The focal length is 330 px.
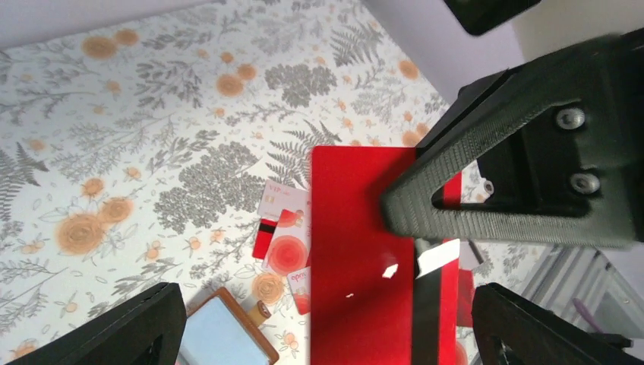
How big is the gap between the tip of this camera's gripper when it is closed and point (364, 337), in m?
0.028

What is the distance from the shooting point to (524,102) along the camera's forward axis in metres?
0.100

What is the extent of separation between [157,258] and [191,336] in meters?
0.097

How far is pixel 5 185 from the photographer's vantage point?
1.173ft

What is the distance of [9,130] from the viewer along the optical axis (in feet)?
1.244

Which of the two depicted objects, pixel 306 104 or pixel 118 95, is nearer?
pixel 118 95

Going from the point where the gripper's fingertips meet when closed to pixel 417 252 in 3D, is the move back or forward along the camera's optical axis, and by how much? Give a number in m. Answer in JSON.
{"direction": "forward", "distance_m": 0.019}

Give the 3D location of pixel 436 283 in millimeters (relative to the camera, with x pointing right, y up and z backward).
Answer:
(40, -36, -116)

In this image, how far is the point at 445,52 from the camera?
685mm

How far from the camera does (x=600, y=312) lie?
0.590 metres

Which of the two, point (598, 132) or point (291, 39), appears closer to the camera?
point (598, 132)

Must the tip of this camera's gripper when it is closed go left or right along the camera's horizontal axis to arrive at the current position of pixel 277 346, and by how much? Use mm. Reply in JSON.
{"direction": "left", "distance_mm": 57}

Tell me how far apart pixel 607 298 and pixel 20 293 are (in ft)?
2.918

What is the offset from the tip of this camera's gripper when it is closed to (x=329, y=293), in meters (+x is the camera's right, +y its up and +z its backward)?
(0.000, -0.003, -0.014)

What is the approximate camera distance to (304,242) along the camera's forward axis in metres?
0.450

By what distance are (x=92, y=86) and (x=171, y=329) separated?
46.6 centimetres

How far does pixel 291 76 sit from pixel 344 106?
10.4 centimetres

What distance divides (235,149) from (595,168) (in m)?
0.425

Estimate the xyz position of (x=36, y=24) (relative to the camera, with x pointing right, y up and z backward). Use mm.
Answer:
(-363, 198, -412)

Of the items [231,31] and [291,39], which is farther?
[291,39]

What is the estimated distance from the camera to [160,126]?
1.456ft

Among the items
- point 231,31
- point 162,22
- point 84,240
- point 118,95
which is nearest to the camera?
point 84,240

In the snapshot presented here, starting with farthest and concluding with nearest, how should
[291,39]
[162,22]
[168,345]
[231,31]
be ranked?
[291,39] > [231,31] > [162,22] > [168,345]

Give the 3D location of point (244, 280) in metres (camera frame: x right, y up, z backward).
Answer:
(-0.097, -0.123, -0.406)

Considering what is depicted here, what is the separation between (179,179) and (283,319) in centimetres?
22.3

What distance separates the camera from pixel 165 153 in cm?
43.3

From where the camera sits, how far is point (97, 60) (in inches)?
17.62
